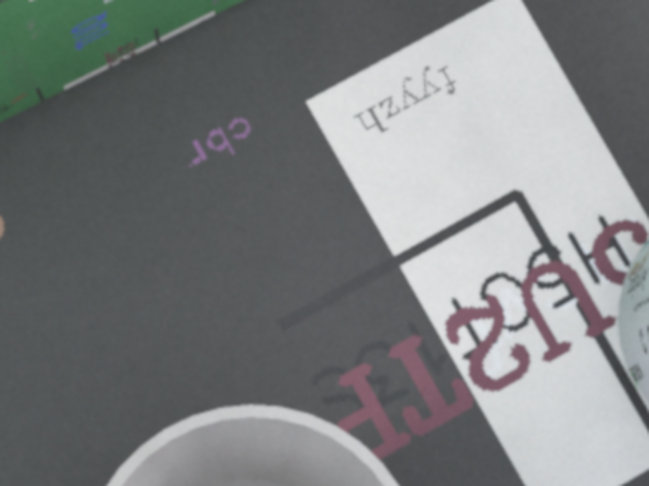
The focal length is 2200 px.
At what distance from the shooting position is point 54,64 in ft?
2.026

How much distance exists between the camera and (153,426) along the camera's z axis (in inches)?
25.09

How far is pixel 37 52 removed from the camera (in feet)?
1.958

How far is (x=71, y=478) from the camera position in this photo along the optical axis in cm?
63.4

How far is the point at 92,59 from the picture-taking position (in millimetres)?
633

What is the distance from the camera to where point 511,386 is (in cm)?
64.2

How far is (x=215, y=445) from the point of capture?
0.582 metres

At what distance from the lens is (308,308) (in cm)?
64.4
